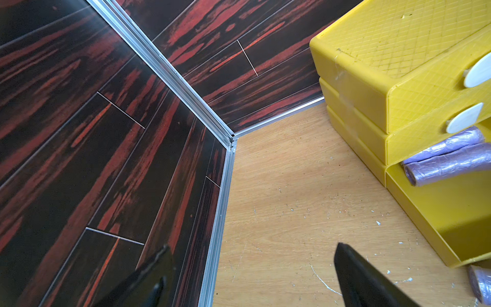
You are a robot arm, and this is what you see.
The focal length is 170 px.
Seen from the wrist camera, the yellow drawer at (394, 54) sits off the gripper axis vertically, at 9.6cm up.
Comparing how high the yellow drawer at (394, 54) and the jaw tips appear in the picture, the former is higher.
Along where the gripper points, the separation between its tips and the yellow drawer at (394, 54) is 16.9cm.
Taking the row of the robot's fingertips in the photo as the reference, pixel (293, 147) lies above it.
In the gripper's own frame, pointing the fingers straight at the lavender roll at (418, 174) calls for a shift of 27.3cm right and 6.4cm down.
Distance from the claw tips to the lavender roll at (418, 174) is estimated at 33.0cm.
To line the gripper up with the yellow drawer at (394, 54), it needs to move 16.9cm right.
